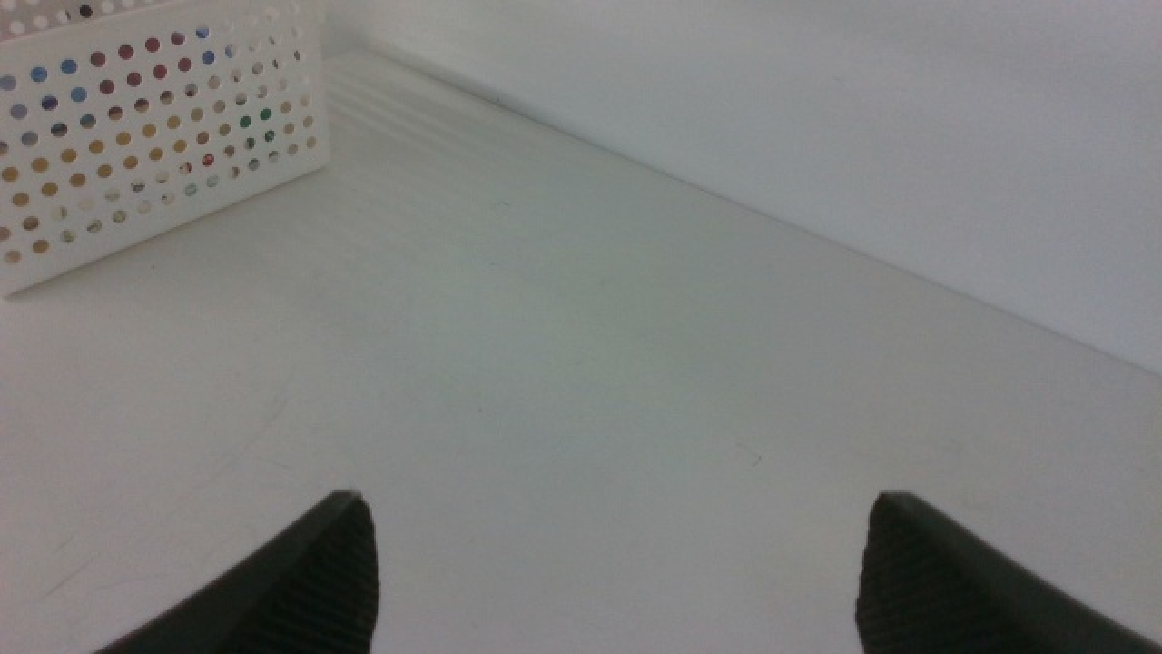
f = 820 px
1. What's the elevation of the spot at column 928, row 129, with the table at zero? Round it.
0.09 m
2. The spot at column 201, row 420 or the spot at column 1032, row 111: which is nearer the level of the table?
The spot at column 201, row 420
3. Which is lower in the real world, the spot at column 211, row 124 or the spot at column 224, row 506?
The spot at column 224, row 506
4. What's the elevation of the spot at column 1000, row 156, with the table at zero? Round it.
0.09 m
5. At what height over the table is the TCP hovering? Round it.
0.22 m
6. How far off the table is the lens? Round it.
0.32 m
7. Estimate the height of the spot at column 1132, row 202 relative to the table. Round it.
0.09 m
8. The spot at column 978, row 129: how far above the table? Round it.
0.10 m
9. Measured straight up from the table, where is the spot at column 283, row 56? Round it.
0.10 m
